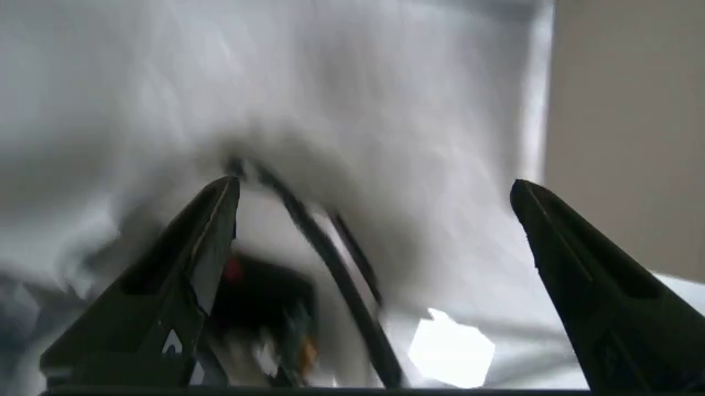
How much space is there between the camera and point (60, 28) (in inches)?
25.86

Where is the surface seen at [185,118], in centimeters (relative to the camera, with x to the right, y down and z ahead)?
(-38.8, -18.5, 83.8)

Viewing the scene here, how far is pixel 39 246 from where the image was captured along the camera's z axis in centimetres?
75.1

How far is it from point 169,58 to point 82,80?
0.627ft

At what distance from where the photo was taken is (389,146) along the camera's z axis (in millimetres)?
761

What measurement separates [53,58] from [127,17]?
18.9 cm

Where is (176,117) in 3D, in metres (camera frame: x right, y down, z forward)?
(-0.411, -0.189, 0.841)

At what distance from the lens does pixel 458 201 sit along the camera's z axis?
0.739 meters

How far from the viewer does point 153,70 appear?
2.797 feet

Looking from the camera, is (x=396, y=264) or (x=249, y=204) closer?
(x=249, y=204)

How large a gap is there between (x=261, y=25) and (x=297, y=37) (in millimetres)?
92

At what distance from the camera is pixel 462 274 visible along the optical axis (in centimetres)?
73.4

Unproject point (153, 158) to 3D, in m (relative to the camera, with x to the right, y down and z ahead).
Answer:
(-0.469, -0.091, 0.847)

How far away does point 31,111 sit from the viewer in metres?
0.656

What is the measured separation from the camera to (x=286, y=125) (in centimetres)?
79.7

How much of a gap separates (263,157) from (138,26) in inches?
16.33

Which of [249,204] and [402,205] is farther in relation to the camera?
[402,205]

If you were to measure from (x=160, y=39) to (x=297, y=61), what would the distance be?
0.350 meters

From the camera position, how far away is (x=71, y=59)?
69.2 centimetres
